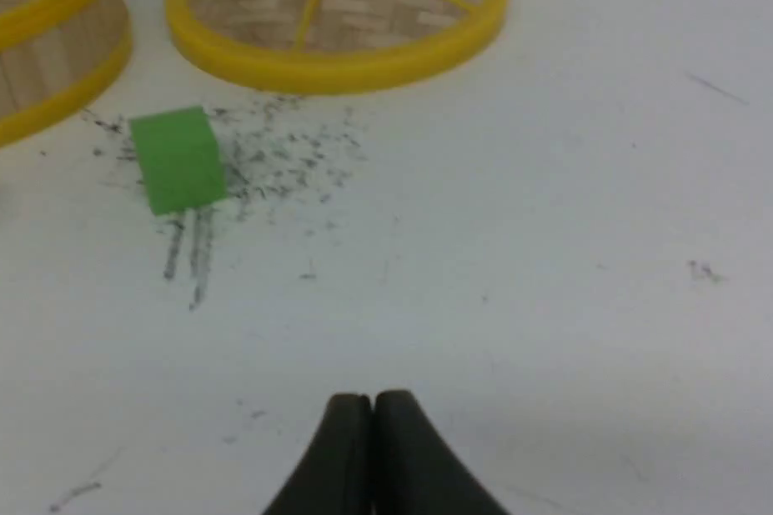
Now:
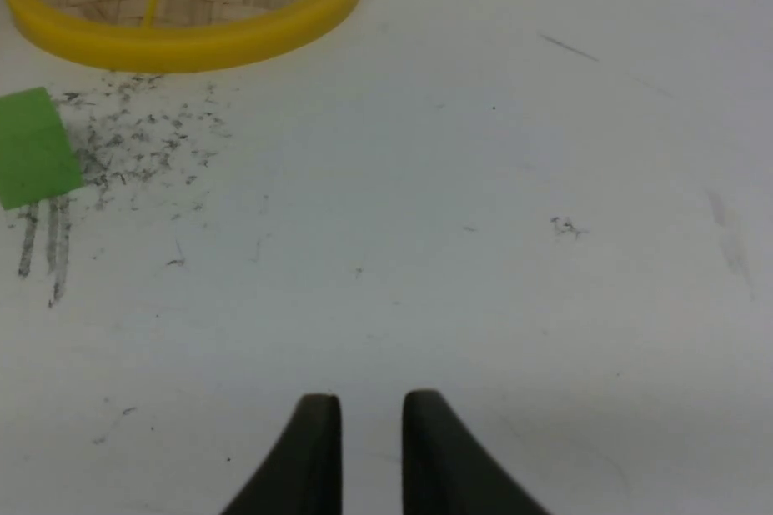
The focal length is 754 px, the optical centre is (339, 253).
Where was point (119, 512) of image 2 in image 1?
[243, 513]
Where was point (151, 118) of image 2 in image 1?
[291, 137]
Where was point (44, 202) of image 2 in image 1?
[190, 210]
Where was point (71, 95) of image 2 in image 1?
[220, 111]
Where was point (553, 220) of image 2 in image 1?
[689, 264]
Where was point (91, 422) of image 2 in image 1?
[222, 423]
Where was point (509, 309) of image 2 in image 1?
[642, 356]
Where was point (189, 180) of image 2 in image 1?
[324, 198]
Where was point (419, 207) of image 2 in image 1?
[551, 242]
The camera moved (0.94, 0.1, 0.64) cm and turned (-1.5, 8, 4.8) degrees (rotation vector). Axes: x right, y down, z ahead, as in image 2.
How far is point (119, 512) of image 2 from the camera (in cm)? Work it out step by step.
In image 1: (243, 513)
Lens distortion: small
Without the rotation = (243, 513) rotated by (1.5, -8, -4.8) degrees = (157, 509)
Parallax in x = 157 − 119 = 38 px
Pixels from centre = 157 − 339 = -182 px
Depth = (focal length × move right − pixels from centre × move ahead) / parallax = (754 × 0.94 − (-182) × 0.64) / 38 = (708.76 − (-116.48)) / 38 = 825.24 / 38 = 21.7 cm
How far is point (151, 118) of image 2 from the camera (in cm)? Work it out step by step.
In image 1: (291, 137)
Lens distortion: small
Without the rotation = (291, 137) rotated by (1.5, -8, -4.8) degrees = (173, 123)
Parallax in x = 173 − 151 = 22 px
Pixels from centre = 173 − 339 = -166 px
Depth = (focal length × move right − pixels from centre × move ahead) / parallax = (754 × 0.94 − (-166) × 0.64) / 22 = (708.76 − (-106.24)) / 22 = 815 / 22 = 37.0 cm
